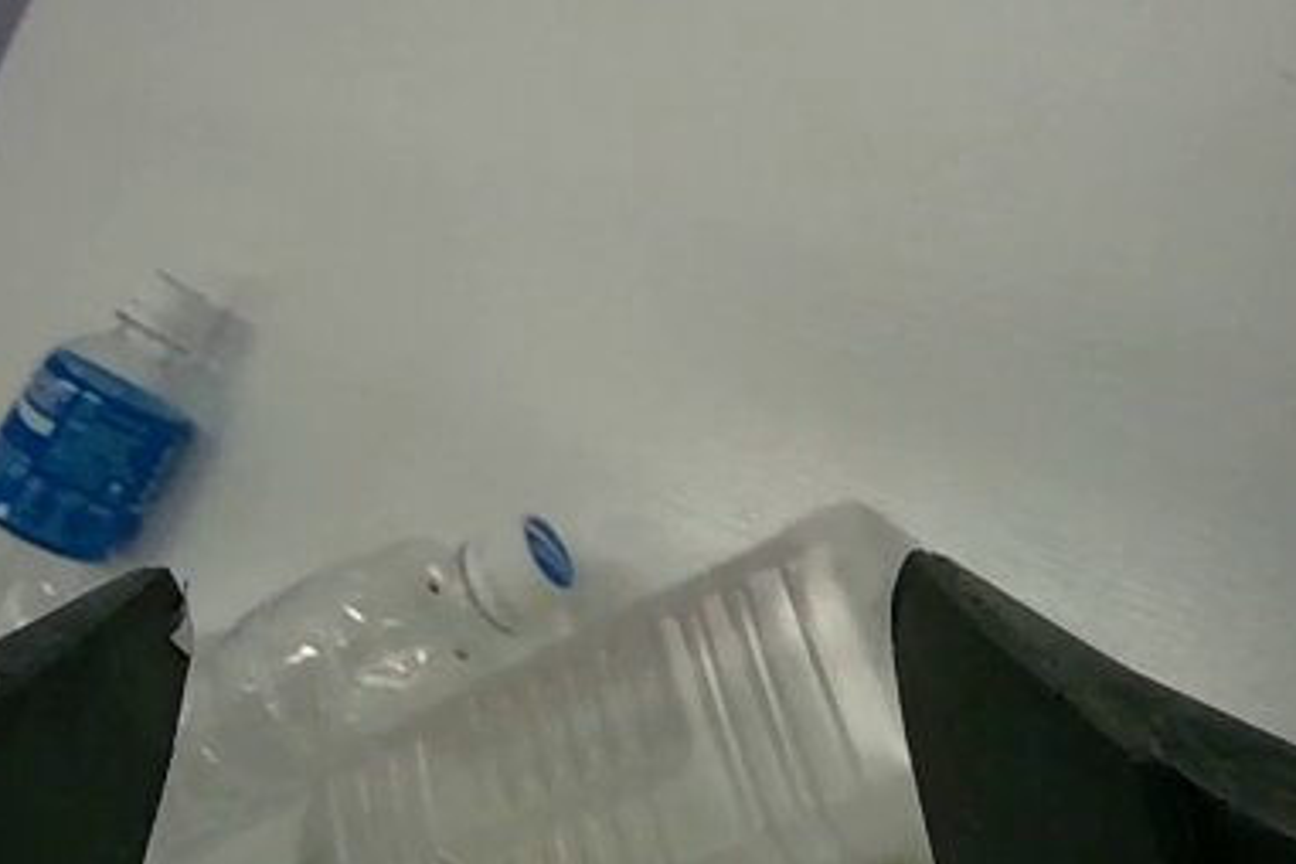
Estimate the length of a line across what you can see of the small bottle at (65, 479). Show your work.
Real span ≈ 6.7 cm
Edges: (1, 426), (134, 537)
Span in the image = √((134 - 1)² + (537 - 426)²) = 173 px
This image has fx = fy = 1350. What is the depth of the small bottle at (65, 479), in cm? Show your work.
Depth = focal length · real span / span in the image = 1350 · 6.7 / 173 = 52.3 cm
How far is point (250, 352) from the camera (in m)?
0.54
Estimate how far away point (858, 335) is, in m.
0.40
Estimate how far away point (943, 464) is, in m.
0.38
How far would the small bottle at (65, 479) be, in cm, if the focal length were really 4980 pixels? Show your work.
Depth = focal length · real span / span in the image = 4980 · 6.7 / 173 = 192.9 cm
